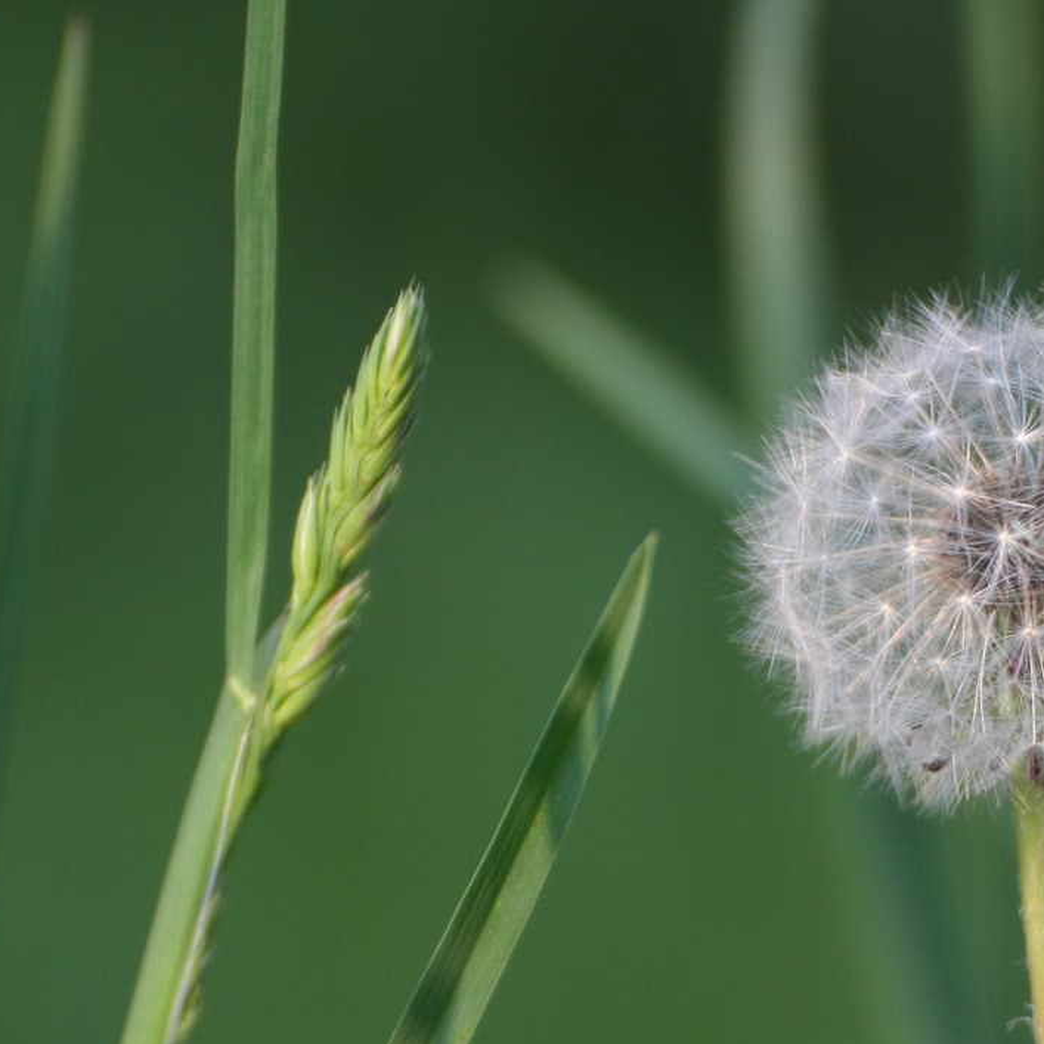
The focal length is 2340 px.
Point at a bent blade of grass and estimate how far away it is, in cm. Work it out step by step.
Pixel: (626, 378)
Edges: (502, 269), (746, 486)
Apparent size = √((746 - 502)² + (486 - 269)²) = 327 px
True size ≈ 3.2 cm
Distance from the camera = focal length × true size / apparent size = 2340 × 3.2 / 327 = 22.9 cm
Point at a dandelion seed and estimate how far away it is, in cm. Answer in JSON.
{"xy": [1038, 555], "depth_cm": 16.5}
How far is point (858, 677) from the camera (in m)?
0.170
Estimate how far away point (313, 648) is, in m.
0.142
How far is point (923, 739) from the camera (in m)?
0.162
